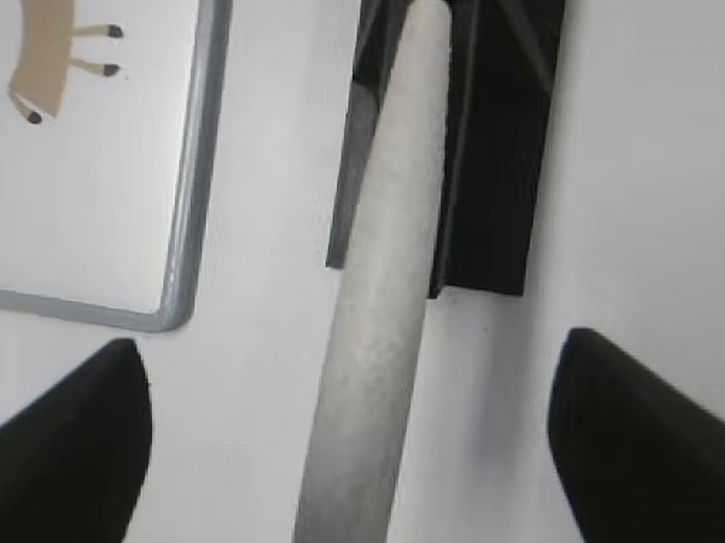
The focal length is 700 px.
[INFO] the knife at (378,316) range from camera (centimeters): 13.3
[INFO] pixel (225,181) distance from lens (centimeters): 28.6
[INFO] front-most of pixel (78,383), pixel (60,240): pixel (78,383)
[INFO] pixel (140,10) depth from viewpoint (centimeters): 28.0
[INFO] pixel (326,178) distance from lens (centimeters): 27.9
